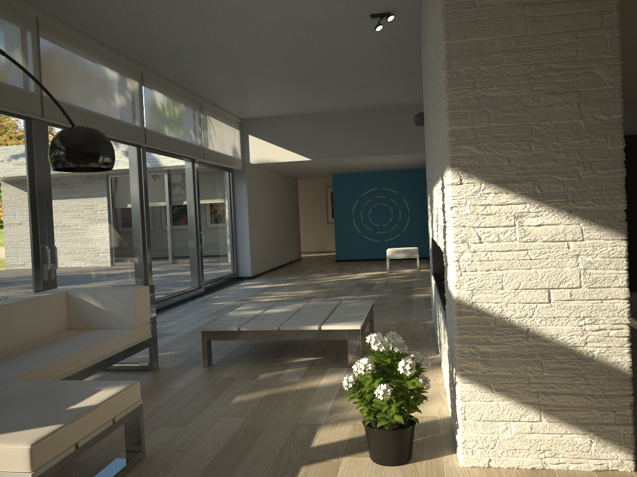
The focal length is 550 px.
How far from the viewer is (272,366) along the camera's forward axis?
4.14 metres

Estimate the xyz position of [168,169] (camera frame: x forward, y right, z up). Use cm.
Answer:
(764, -208, 85)

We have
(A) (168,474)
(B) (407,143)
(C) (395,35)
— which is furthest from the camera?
(B) (407,143)

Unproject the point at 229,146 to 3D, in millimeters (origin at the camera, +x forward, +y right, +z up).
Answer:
(9751, -1578, 1507)

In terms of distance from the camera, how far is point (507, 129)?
90.5 inches

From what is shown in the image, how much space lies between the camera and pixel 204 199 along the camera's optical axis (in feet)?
30.1

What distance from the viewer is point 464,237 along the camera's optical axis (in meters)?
2.34

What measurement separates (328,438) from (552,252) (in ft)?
4.57

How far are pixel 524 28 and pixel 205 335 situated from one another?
10.0ft

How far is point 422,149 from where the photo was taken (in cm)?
991

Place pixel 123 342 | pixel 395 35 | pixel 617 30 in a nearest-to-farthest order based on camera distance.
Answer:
pixel 617 30, pixel 123 342, pixel 395 35

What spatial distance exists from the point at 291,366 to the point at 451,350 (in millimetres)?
1780

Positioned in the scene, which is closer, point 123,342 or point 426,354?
point 123,342

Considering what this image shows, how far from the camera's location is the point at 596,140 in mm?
2238

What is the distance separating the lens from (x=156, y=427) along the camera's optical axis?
301cm

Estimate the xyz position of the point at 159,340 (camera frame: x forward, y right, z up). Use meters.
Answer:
(5.31, -1.53, -1.05)

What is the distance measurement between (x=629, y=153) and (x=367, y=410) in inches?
236

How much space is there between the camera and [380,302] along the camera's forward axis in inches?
274

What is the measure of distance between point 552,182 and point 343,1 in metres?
3.38

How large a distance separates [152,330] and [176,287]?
3.65 metres

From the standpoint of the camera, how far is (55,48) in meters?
5.05

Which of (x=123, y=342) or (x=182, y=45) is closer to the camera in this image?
(x=123, y=342)

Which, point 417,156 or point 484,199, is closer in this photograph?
point 484,199
